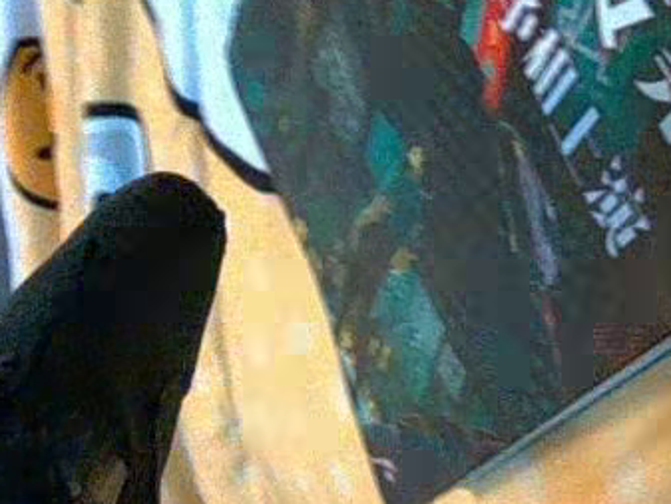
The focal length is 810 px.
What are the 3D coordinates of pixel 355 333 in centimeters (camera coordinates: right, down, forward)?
(0.5, 1.8, 18.3)

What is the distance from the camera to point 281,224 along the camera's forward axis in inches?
9.36

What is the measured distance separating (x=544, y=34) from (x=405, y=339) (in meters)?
0.08

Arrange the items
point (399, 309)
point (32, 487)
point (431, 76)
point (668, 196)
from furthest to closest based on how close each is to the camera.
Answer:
point (399, 309) → point (431, 76) → point (668, 196) → point (32, 487)

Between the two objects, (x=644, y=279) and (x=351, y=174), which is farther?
(x=351, y=174)

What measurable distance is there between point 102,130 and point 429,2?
0.24m

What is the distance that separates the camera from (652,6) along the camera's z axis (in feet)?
0.27

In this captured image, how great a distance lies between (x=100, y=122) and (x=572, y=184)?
272mm

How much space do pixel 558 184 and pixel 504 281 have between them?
2.3 cm

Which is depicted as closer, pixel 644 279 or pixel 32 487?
pixel 32 487

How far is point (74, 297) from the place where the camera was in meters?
0.08

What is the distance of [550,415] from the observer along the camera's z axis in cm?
11.8

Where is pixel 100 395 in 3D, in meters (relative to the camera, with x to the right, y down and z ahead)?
(-0.019, 0.012, 0.072)

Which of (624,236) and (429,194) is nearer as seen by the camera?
(624,236)

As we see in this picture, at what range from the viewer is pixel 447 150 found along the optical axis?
0.425 feet

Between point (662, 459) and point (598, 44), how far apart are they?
7.1 cm

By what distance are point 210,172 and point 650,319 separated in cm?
20.0

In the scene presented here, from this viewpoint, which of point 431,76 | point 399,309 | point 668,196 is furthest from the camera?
point 399,309

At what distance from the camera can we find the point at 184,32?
26.6cm

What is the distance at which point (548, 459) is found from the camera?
15.2 centimetres

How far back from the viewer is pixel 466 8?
0.12 metres

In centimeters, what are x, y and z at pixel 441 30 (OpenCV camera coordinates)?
(1.7, -3.5, 12.3)

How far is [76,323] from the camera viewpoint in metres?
0.07
